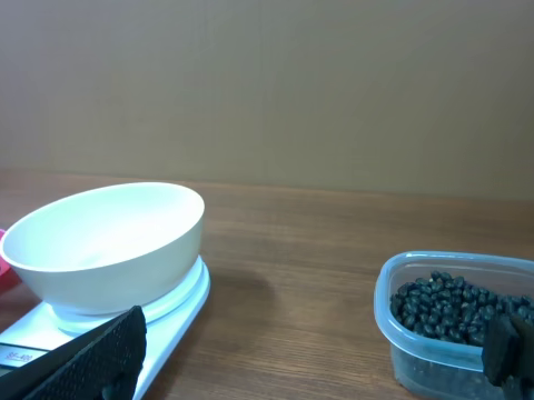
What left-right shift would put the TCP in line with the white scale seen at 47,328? I'd say 243 millimeters to the left.
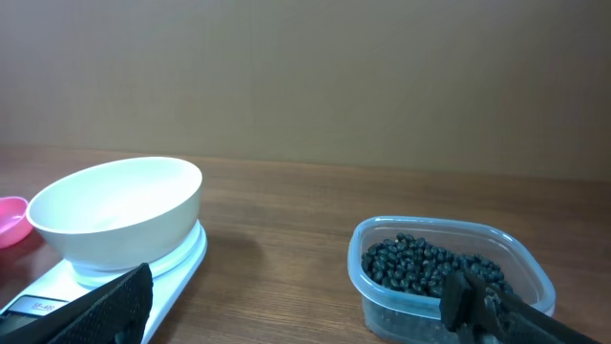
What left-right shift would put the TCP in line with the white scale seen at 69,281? I'd say 242 millimeters to the left.
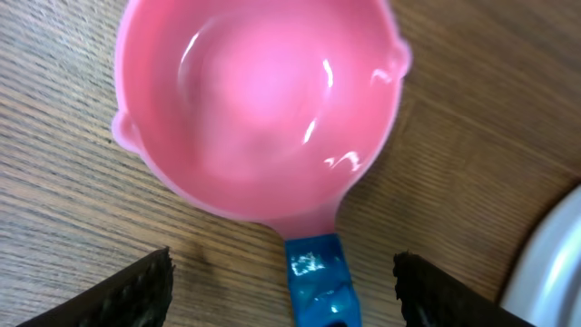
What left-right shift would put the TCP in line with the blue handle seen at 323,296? I'd say 12 millimeters to the right.
